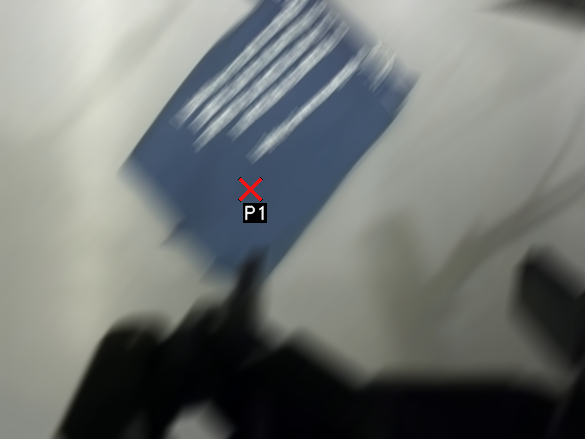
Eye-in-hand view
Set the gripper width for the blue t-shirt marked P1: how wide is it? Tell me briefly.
About 0.184 meters.

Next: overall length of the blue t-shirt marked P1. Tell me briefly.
Somewhere around 0.273 meters.

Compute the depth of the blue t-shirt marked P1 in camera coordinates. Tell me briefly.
Close to 0.473 meters.

